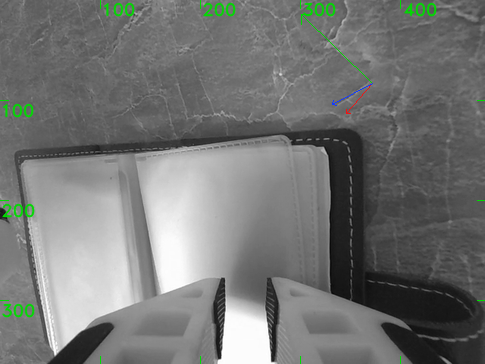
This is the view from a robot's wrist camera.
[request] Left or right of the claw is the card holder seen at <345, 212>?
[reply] right
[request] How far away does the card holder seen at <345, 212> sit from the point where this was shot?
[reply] 8.3cm
